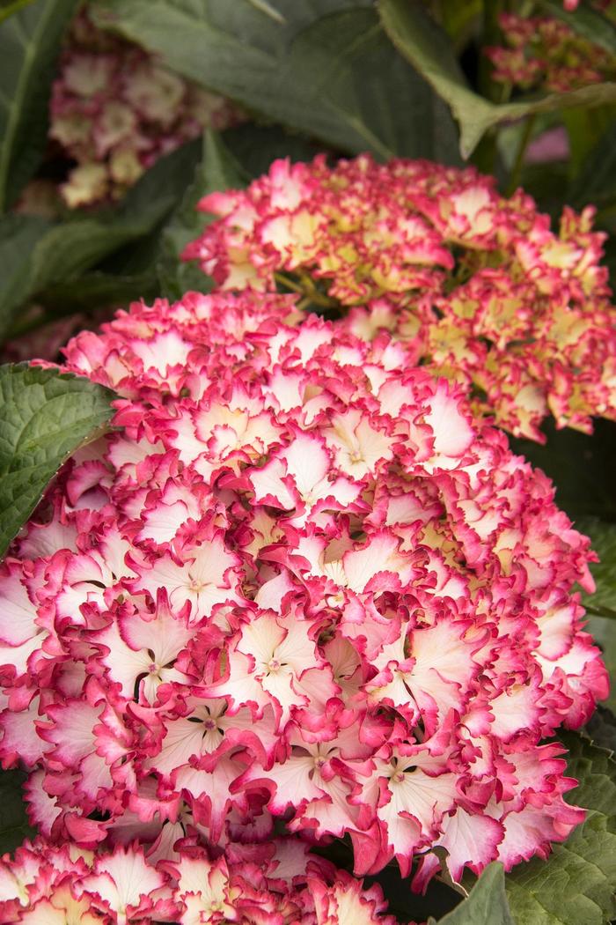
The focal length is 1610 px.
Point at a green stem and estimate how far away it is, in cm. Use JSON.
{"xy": [520, 156], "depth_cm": 58.3}
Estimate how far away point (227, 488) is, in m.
0.42
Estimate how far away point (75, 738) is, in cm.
39.9
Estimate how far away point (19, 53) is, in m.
0.66
